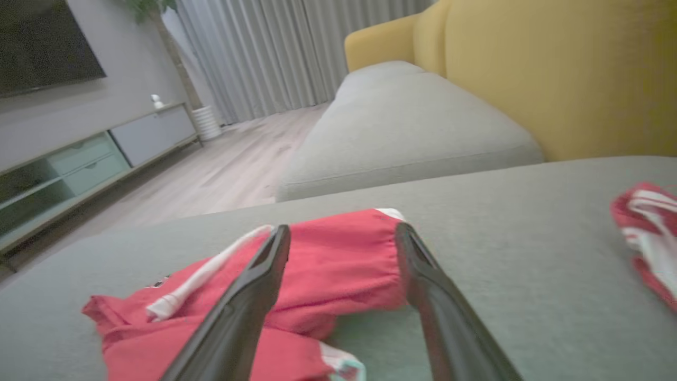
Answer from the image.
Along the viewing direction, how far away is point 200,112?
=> Its depth is about 294.3 cm.
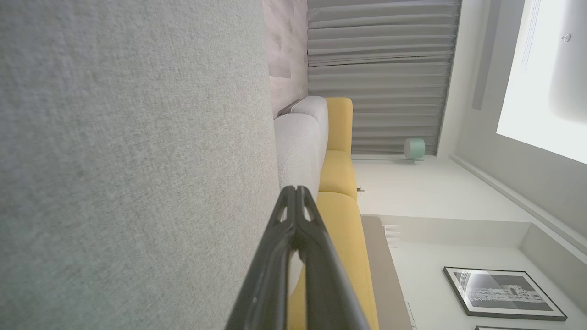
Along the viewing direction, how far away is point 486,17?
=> Its depth is about 266.9 cm.
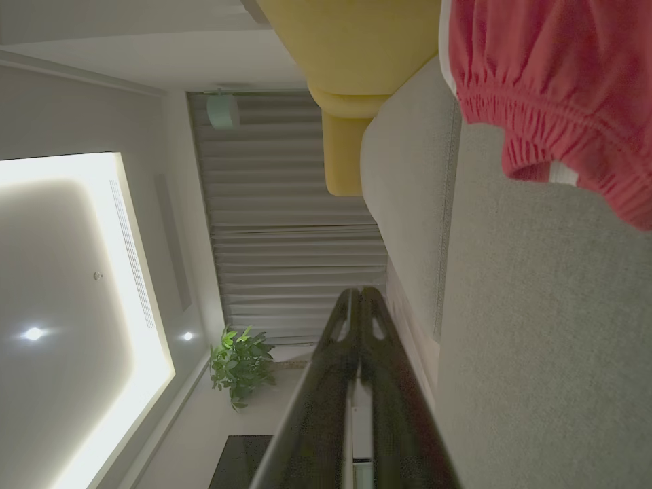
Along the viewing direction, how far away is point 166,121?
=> Its depth is about 350.7 cm.
